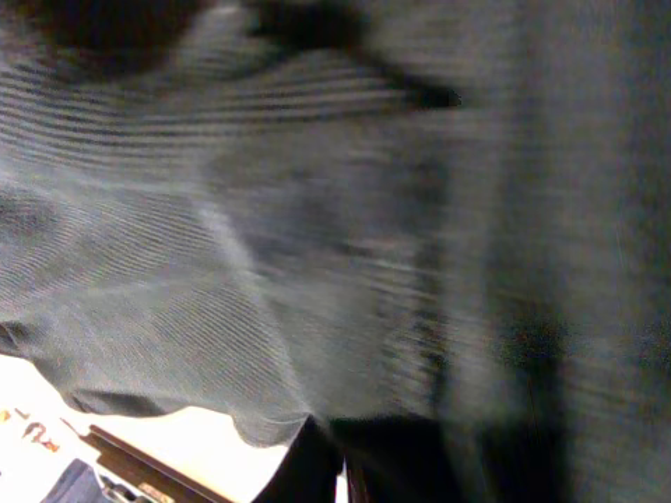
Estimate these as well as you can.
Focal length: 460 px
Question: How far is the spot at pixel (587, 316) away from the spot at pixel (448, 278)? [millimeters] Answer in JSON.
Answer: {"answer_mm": 22}

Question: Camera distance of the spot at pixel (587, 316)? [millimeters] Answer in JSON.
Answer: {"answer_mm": 70}

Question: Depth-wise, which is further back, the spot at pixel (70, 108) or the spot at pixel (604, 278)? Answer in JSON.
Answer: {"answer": "spot at pixel (70, 108)"}

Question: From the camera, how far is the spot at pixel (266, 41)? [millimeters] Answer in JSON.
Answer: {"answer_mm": 71}

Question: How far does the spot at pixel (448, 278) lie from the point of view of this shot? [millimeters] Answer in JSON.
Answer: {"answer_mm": 74}

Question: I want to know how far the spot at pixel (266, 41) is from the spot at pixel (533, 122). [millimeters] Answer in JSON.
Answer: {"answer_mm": 42}

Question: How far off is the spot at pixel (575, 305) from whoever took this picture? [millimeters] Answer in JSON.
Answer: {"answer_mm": 70}

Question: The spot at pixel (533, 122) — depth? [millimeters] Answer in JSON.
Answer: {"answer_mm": 61}

